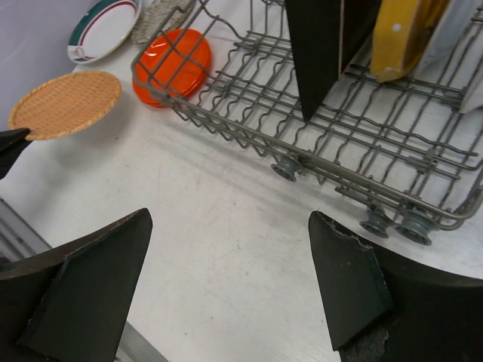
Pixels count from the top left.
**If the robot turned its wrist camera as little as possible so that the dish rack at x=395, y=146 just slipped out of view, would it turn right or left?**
left

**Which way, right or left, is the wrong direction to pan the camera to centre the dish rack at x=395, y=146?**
left

